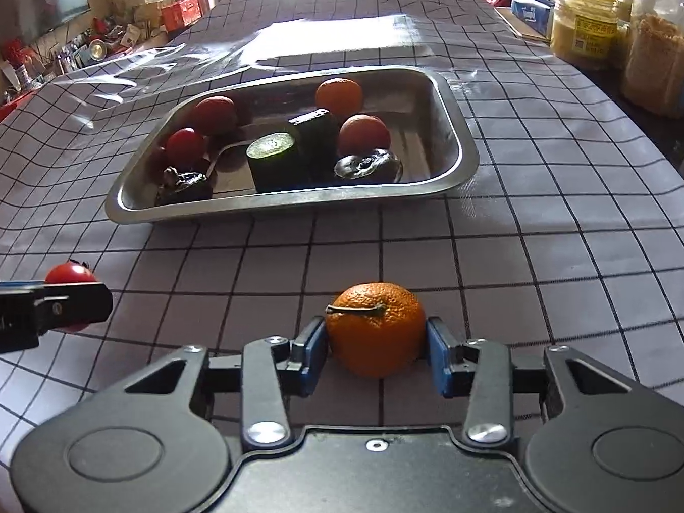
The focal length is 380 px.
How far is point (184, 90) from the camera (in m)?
0.40
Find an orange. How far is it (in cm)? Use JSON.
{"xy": [376, 342], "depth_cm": 12.3}
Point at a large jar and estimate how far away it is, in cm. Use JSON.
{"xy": [584, 30], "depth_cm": 36.2}
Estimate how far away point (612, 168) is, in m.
0.25
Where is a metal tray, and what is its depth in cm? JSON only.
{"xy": [432, 142], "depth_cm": 26.4}
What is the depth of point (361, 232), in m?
0.22
